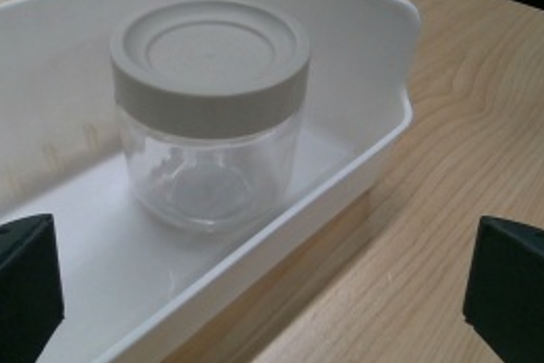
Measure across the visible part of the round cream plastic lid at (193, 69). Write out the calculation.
Physical size ≈ 6.9 cm
Edges: (115, 69), (306, 69)
Size in pixels = 306 − 115 = 191 px
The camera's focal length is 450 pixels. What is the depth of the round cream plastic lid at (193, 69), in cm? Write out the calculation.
Depth = focal length × physical size / size in pixels = 450 × 6.9 / 191 = 16.3 cm
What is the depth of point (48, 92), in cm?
22.2
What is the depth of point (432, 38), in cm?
36.8
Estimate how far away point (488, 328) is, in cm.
8.7
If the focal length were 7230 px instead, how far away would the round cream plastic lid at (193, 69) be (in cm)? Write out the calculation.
Depth = focal length × physical size / size in pixels = 7230 × 6.9 / 191 = 261.2 cm
